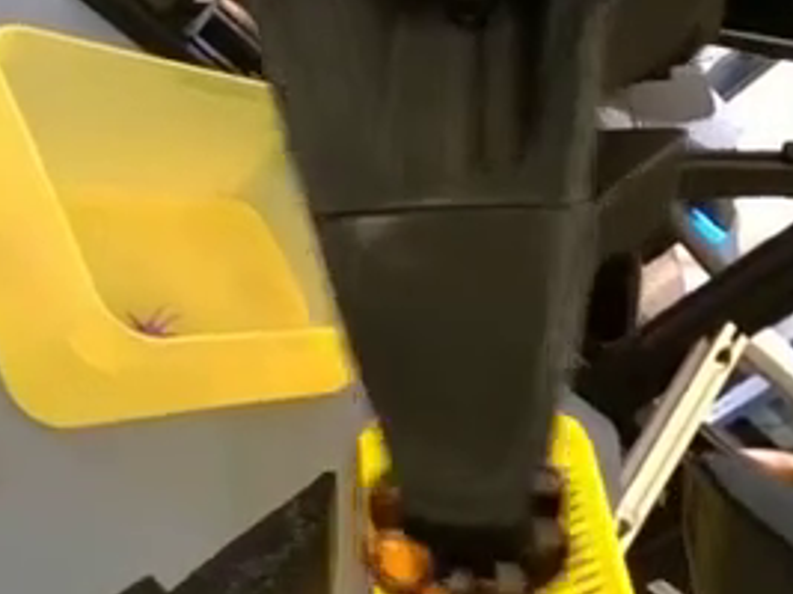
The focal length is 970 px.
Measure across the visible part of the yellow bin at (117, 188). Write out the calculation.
Real size ≈ 13.6 cm
Edge pixels: (71, 38), (180, 412)
Size in the image = √((180 − 71)² + (412 − 38)²) = 390 px
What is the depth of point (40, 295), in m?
0.293
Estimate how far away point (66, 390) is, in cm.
30.1
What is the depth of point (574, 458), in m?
0.458
